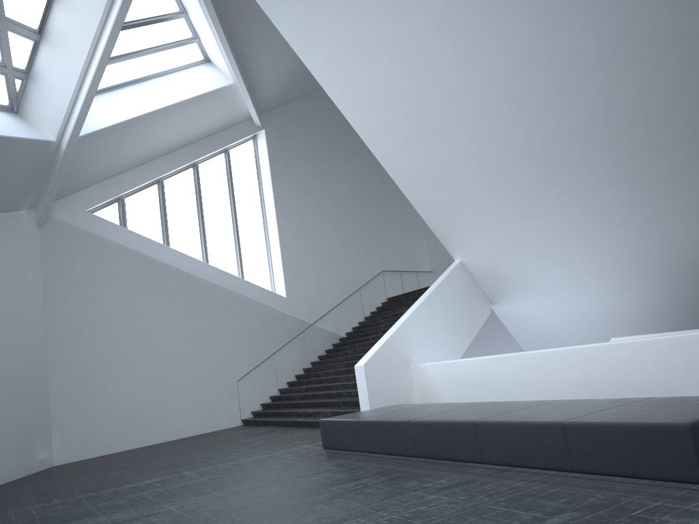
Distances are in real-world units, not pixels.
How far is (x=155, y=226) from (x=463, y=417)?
13.1m

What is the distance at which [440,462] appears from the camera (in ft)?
22.4

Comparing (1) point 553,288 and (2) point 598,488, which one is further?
(1) point 553,288

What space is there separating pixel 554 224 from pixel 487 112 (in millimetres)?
3286

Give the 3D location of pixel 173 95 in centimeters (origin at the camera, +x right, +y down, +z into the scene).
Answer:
(-470, -444, 1618)

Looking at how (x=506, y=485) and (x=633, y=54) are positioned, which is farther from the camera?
(x=633, y=54)

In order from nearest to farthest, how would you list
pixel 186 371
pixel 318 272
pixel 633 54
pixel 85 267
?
pixel 633 54 < pixel 85 267 < pixel 186 371 < pixel 318 272

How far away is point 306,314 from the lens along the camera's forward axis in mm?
20343

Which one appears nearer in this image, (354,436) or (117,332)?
(354,436)

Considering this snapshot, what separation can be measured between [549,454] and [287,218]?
15940 mm

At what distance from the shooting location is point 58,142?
13.4 meters

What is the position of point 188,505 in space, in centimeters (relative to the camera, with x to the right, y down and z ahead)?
(-187, 283, 703)

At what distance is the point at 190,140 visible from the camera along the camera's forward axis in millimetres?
18159

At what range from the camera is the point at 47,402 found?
13.8m

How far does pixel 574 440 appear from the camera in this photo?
17.3 feet

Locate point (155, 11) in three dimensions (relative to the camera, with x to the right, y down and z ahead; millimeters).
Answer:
(-4648, -6009, 14541)

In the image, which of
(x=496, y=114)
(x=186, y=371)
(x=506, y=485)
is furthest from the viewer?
(x=186, y=371)

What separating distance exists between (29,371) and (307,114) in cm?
1335

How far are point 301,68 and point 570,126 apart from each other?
12.6m

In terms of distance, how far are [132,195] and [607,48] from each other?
13163 millimetres

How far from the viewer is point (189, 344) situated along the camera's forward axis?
1685 centimetres

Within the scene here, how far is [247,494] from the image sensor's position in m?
7.17

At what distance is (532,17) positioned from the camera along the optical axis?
28.4 ft
